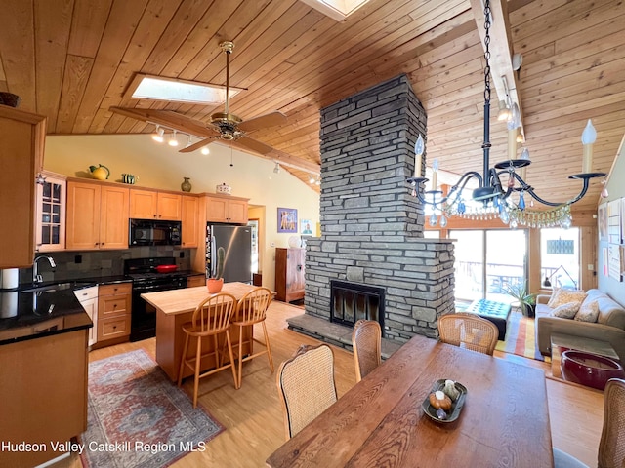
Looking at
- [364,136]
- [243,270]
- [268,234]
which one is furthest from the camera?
[268,234]

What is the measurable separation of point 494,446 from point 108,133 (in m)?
5.36

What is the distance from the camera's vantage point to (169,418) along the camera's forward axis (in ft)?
6.97

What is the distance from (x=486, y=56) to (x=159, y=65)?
8.14ft

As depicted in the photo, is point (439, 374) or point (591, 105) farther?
point (591, 105)

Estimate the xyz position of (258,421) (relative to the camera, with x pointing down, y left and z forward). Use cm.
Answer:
(152, 44, 211)

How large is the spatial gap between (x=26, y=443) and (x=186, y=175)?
4125mm

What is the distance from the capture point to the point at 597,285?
216 inches

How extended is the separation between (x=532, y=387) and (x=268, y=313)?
4268 mm

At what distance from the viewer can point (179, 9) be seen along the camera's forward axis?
66.1 inches

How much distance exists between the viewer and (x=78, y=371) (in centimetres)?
179

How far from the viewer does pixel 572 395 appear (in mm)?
2600

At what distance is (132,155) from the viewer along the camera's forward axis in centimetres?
428

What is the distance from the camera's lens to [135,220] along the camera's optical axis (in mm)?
3998

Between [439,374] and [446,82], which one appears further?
[446,82]

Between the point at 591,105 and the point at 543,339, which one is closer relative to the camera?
the point at 591,105

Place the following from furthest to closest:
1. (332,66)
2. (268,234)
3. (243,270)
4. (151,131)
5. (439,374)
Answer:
(268,234) → (243,270) → (151,131) → (332,66) → (439,374)

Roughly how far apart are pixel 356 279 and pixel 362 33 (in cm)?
266

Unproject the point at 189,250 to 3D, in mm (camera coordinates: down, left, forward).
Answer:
(303, 2306, 4906)

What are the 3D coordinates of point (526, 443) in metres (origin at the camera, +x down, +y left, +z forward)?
(0.83, -0.85, 1.04)

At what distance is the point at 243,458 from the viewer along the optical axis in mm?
1763

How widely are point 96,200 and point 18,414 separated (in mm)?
2857

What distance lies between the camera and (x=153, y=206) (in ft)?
13.7
